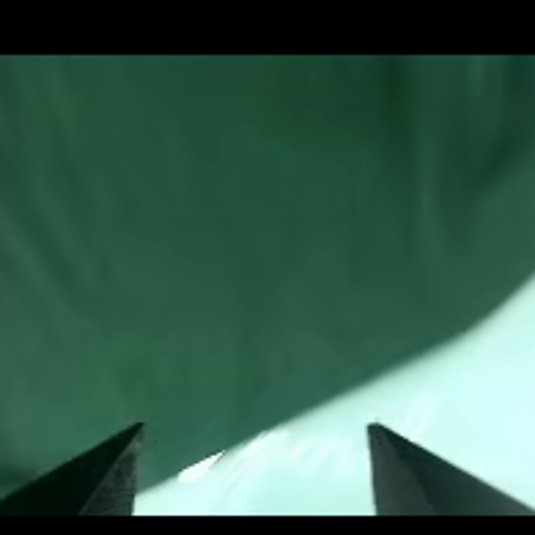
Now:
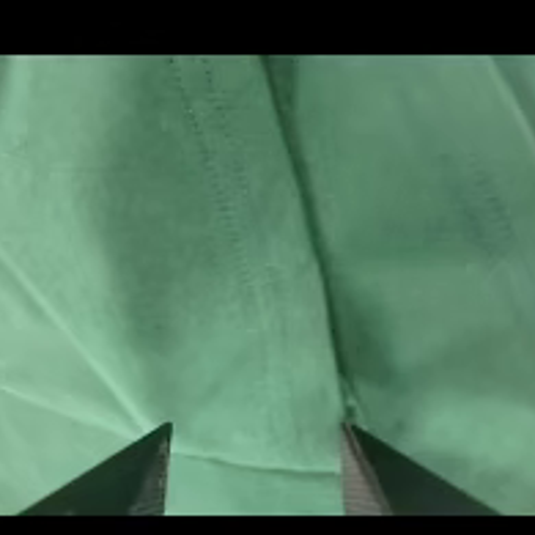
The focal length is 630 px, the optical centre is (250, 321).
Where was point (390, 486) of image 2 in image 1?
on the gripper
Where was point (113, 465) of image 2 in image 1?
on the gripper
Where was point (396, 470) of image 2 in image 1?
on the gripper
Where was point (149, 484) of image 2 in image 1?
on the gripper
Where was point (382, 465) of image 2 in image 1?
on the gripper
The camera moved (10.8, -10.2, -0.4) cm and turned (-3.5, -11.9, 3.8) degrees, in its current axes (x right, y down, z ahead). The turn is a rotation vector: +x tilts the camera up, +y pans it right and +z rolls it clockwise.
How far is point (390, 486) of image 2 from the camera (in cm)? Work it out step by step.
Match in image 1: it moves with the camera, so can't triangulate
Depth by eye ~ 15.0 cm
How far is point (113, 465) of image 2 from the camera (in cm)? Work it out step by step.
Match in image 1: it moves with the camera, so can't triangulate
Depth by eye ~ 15.7 cm
